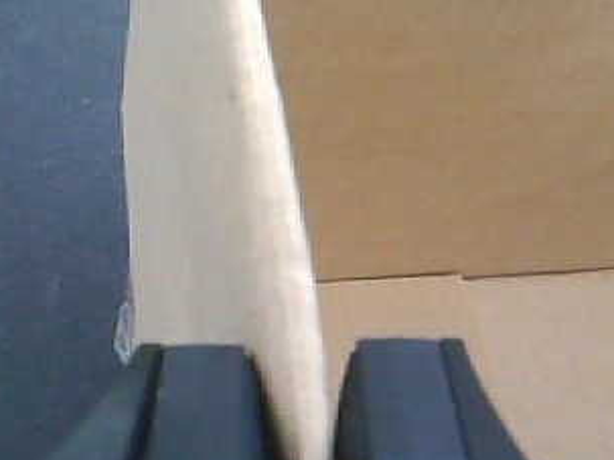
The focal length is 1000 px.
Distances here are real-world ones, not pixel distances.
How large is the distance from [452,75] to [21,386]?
246 millimetres

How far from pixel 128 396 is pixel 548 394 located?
0.313 meters

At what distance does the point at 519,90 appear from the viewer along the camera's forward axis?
1.013ft

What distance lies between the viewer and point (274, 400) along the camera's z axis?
0.095 m

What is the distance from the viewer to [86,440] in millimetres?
87

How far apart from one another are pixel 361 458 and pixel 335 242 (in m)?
0.279

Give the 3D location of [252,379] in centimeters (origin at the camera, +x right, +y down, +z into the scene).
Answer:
(-0.5, 1.4, 9.7)

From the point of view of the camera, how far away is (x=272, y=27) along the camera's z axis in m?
0.260

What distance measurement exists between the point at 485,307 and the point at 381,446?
320mm

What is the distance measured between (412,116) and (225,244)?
0.653 ft

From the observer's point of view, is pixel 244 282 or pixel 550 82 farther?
pixel 550 82

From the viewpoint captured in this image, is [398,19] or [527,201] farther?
[527,201]

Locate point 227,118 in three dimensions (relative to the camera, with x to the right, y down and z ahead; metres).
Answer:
(-0.010, -0.013, 0.120)

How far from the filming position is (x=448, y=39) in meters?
0.282

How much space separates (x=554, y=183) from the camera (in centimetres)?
35.7

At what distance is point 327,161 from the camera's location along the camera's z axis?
320 millimetres

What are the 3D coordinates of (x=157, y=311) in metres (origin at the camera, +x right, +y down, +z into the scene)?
(-0.028, 0.015, 0.188)

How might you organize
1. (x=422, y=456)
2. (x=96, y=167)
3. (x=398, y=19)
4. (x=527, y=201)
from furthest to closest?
(x=96, y=167)
(x=527, y=201)
(x=398, y=19)
(x=422, y=456)

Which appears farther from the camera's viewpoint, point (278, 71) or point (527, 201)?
point (527, 201)

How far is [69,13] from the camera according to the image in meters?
0.604

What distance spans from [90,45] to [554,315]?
1.056 feet

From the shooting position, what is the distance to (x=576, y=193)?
0.364 meters

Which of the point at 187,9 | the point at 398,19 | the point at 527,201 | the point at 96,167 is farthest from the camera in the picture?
the point at 96,167
